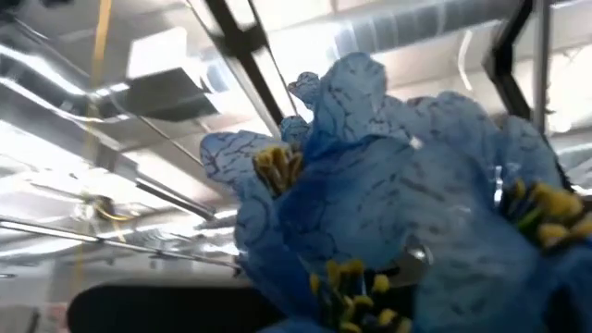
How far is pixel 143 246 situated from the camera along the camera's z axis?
17.959 ft

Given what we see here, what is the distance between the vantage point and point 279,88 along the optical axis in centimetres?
156.4

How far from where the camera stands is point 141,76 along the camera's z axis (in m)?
1.82

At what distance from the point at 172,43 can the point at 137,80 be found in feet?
1.04

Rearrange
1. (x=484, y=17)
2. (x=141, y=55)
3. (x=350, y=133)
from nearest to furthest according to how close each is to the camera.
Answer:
(x=350, y=133) → (x=484, y=17) → (x=141, y=55)

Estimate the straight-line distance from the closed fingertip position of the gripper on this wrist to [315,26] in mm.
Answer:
1912

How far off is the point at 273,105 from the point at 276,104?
1.7 centimetres

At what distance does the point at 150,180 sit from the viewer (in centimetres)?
388.0

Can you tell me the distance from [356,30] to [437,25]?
48.8 cm

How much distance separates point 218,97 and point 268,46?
958 millimetres

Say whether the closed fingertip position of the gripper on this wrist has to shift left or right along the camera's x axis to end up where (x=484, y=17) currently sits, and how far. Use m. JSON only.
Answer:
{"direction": "right", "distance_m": 1.069}

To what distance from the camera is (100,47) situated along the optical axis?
2020mm

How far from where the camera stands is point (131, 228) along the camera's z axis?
5.20m

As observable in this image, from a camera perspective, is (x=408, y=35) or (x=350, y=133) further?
(x=408, y=35)

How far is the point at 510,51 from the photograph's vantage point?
27.17 inches

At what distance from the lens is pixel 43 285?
480.3 centimetres

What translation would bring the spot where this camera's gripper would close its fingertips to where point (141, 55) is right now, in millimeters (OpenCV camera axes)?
(-1005, -742, 1783)

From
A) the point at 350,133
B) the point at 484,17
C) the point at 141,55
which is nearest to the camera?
the point at 350,133

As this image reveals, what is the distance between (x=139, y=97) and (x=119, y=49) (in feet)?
1.27

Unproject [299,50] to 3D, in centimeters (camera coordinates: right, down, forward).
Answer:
(0.6, -76.1, 191.1)

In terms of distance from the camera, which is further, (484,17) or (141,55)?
(141,55)

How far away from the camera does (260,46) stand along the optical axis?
4.182 ft

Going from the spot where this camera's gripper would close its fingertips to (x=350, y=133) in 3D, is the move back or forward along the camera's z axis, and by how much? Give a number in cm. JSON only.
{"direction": "back", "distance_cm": 2.4}

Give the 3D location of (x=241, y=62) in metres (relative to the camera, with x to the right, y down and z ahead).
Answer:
(-0.251, -0.477, 1.331)

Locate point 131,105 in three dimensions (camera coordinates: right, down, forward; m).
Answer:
(-1.154, -0.441, 2.063)

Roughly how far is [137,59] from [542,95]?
206.5 cm
